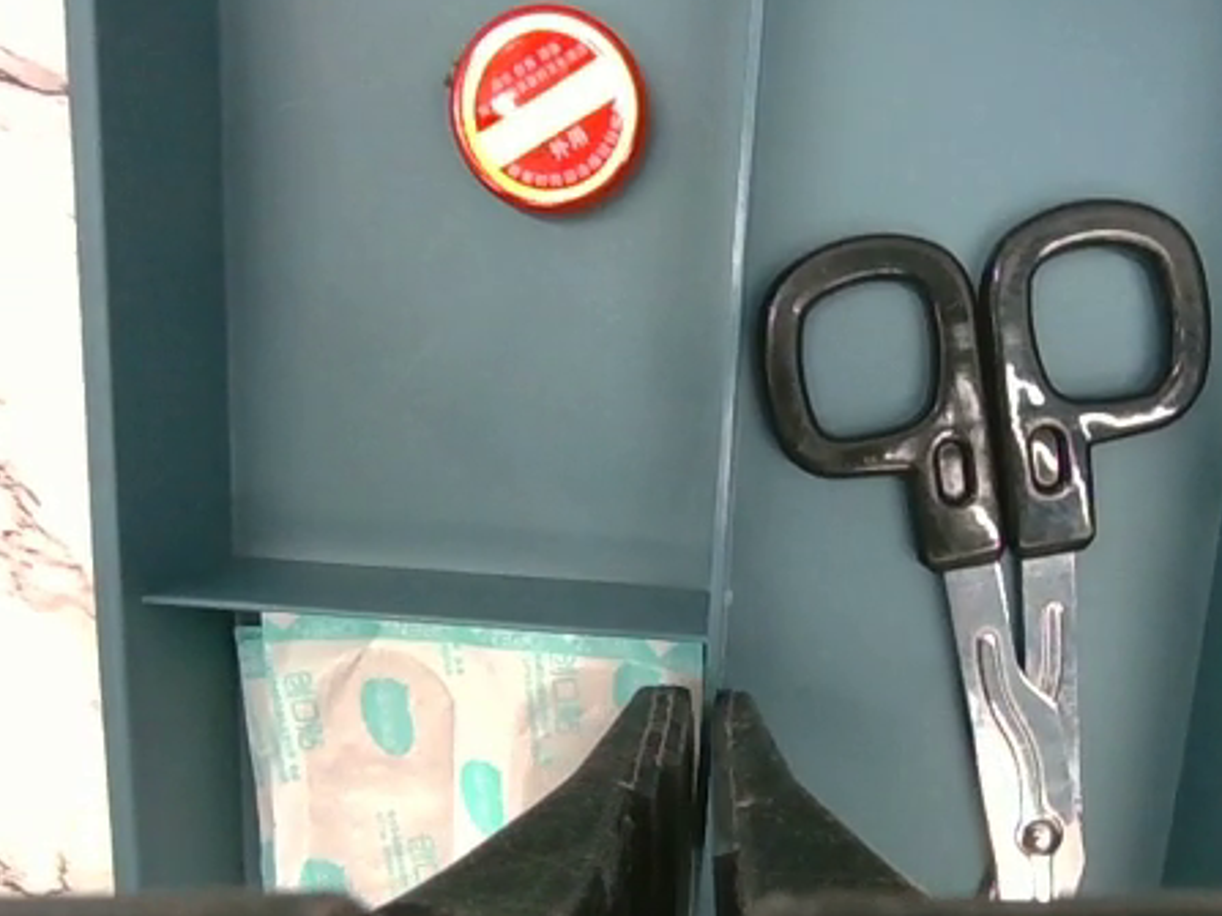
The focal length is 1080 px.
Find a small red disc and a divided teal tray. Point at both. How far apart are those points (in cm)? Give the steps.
Small red disc: at (548, 88), depth ~ 14.0 cm
Divided teal tray: at (384, 392), depth ~ 15.7 cm
Gap in the image plane ~ 4.6 cm
Depth gap = 15.7 - 14.0 = 1.7 cm
Straight-line distance = sqrt(gap in the image plane**2 + depth gap**2) = sqrt(4.6**2 + 1.7**2) = 4.9 cm
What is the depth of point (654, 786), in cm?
10.5
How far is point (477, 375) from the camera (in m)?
0.156
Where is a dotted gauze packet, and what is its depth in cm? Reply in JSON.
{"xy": [400, 739], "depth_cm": 16.3}
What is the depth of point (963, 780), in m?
0.168
